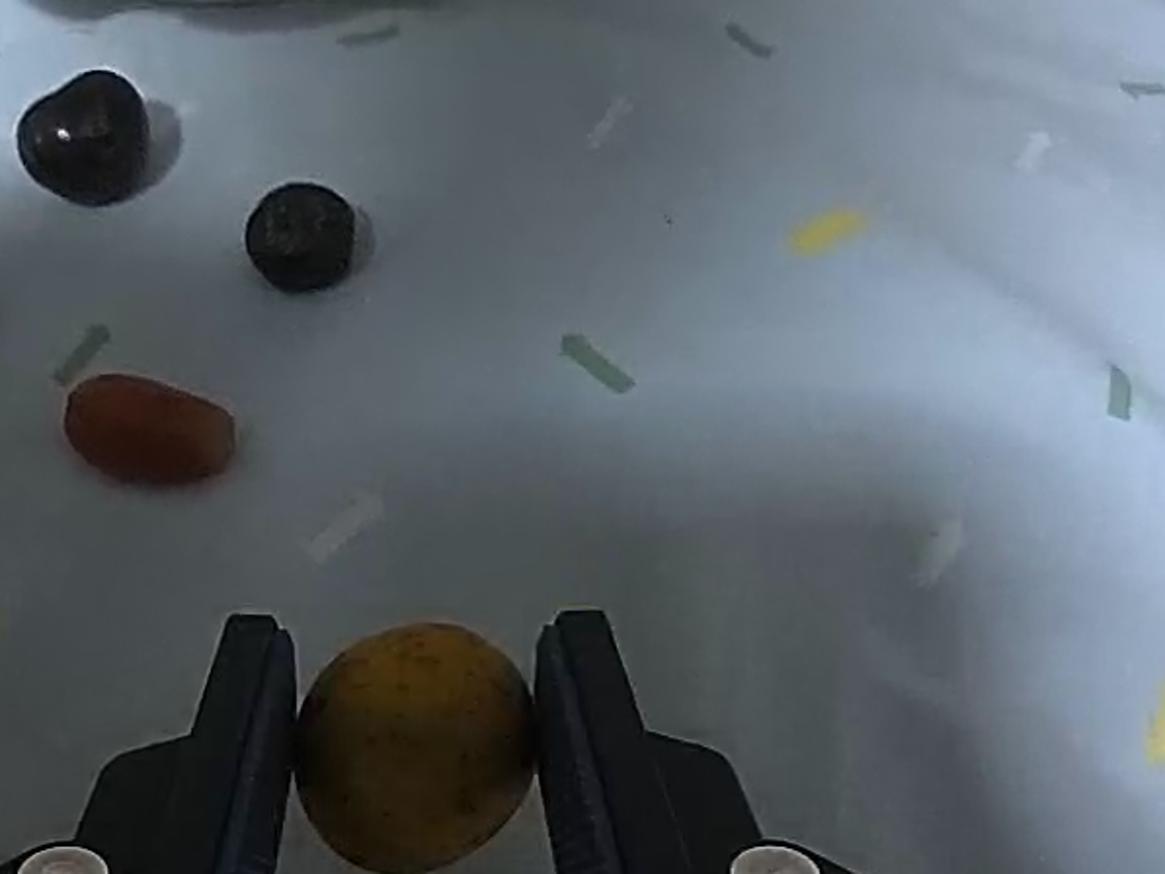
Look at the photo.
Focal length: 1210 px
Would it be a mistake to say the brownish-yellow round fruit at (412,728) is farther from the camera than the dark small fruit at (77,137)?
yes
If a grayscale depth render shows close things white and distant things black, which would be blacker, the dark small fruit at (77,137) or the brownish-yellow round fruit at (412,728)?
the dark small fruit
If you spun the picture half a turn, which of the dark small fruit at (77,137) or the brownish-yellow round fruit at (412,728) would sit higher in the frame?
the brownish-yellow round fruit
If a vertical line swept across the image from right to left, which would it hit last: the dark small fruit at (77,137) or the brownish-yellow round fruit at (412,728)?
the dark small fruit
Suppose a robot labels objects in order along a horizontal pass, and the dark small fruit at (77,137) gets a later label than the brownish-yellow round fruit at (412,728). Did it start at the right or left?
right
